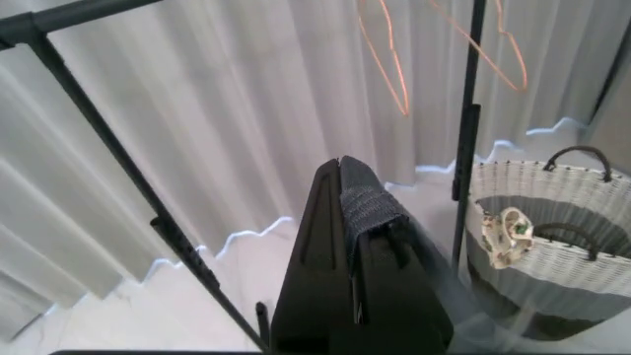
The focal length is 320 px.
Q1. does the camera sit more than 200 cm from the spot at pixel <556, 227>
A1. No

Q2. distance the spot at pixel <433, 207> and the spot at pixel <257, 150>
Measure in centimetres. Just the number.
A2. 83.2

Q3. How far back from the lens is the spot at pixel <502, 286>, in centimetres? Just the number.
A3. 91.4

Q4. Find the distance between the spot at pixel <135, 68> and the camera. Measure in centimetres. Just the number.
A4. 101.1

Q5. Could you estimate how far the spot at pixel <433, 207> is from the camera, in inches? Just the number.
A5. 57.8

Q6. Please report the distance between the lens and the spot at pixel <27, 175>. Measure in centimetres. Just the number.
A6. 106.7

